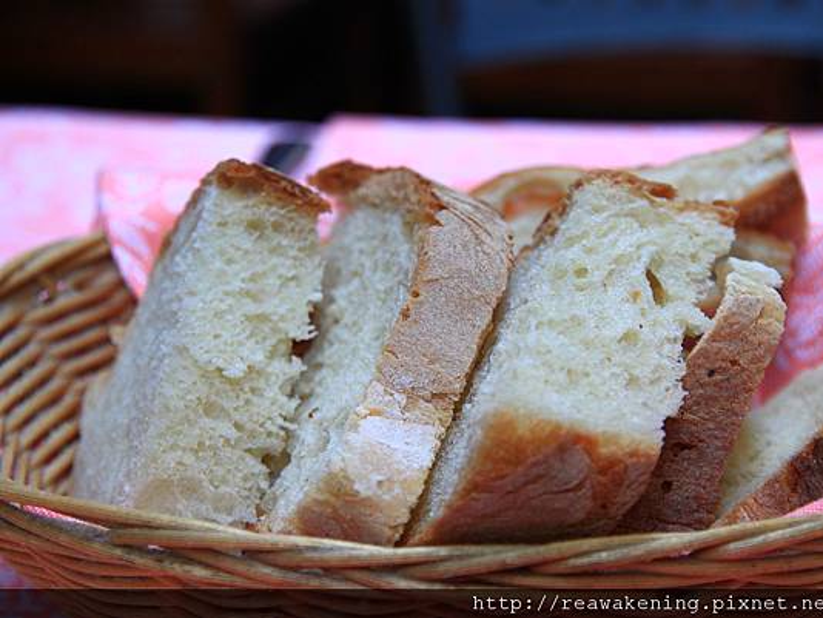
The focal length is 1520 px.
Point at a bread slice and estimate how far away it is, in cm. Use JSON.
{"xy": [389, 350], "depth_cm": 35.7}
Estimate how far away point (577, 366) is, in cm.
33.8
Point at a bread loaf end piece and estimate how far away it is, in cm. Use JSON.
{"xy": [578, 367], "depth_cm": 33.8}
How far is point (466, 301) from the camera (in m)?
0.359
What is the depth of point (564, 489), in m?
0.324
